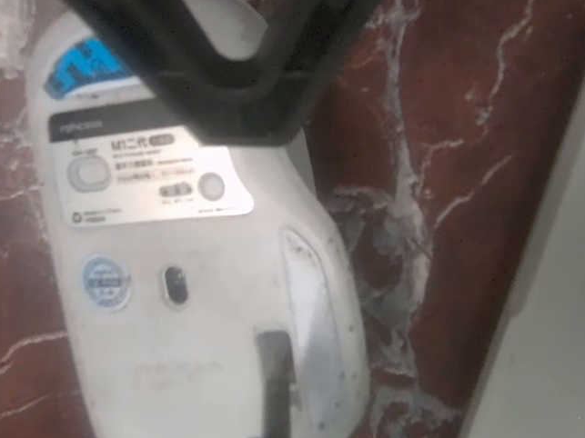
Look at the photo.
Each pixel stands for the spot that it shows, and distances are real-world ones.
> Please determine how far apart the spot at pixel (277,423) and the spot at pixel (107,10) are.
The distance is about 6.4cm.
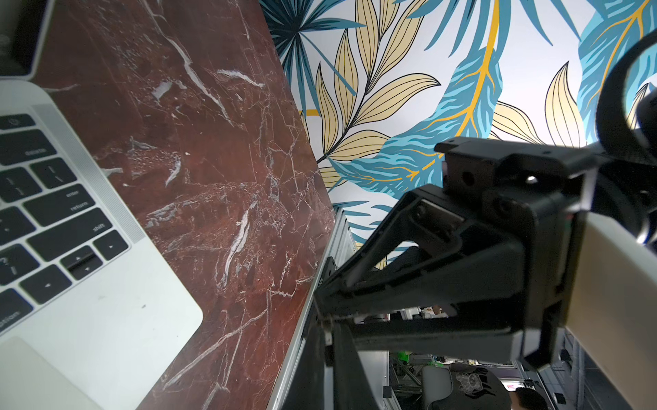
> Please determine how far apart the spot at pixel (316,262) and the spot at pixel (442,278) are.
The distance is about 43.5cm.
